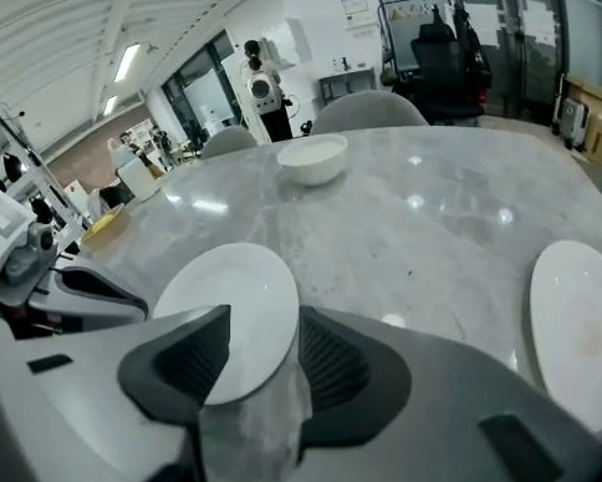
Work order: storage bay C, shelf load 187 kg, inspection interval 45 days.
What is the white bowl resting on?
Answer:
The grey marbled table
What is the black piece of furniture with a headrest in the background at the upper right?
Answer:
It is an office chair.
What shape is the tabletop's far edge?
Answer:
The far edge of the tabletop is gently curved.
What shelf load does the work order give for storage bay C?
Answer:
187 kg
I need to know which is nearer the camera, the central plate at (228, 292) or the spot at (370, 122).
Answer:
the central plate at (228, 292)
